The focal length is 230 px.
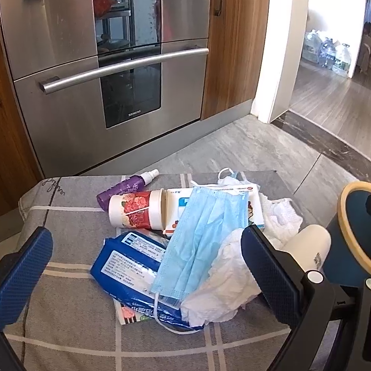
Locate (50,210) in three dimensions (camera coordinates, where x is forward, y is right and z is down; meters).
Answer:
(0.368, -0.240, 0.050)

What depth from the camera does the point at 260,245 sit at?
0.097 meters

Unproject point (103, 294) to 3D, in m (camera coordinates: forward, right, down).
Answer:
(0.289, -0.108, 0.155)

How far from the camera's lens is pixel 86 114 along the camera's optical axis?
512mm

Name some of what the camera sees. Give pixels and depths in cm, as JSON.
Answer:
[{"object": "steel oven", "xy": [105, 45], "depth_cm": 43.5}, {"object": "blue mask", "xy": [200, 239], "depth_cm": 31.5}]

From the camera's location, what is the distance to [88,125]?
538mm

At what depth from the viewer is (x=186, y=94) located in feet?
2.395

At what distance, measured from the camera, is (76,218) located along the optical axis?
1.207 ft

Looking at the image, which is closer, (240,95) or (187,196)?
(187,196)

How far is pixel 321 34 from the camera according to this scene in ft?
7.659

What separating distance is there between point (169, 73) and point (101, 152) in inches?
11.95

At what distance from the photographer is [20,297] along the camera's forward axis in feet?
0.216

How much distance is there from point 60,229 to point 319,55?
140.25 inches

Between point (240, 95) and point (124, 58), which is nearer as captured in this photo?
point (124, 58)

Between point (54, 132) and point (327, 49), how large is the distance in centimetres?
346.8

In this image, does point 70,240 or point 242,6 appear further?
point 242,6

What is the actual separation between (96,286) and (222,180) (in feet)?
0.927

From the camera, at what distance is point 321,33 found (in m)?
2.332
